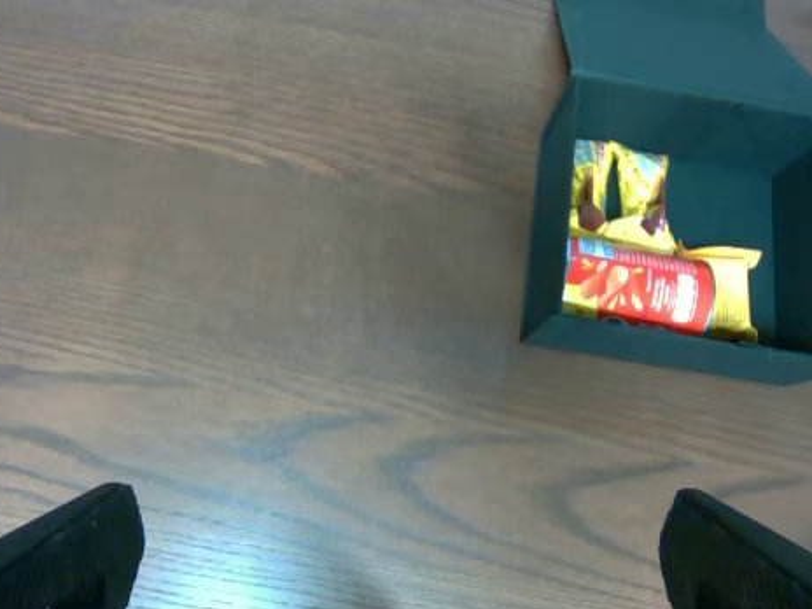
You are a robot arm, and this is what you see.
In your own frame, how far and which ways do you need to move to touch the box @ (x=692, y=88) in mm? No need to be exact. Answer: right by 206, up by 41 and forward by 356
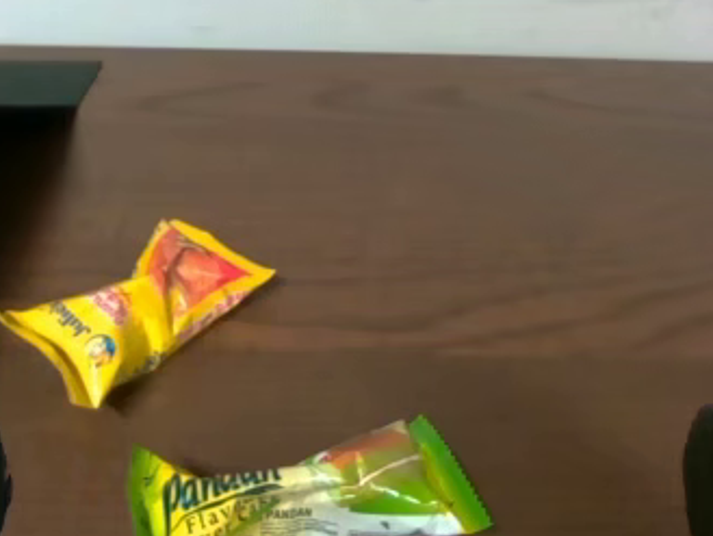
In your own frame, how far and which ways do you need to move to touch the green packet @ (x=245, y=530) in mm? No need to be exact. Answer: left by 29, down by 122 and forward by 94
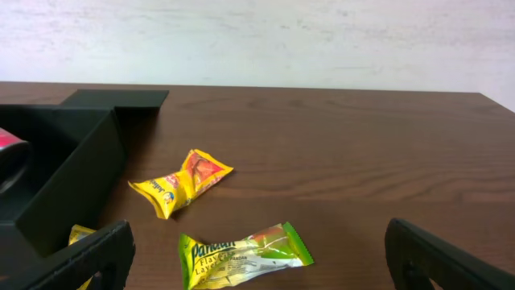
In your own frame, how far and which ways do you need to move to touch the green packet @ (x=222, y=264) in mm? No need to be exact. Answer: left by 30, down by 122 and forward by 94
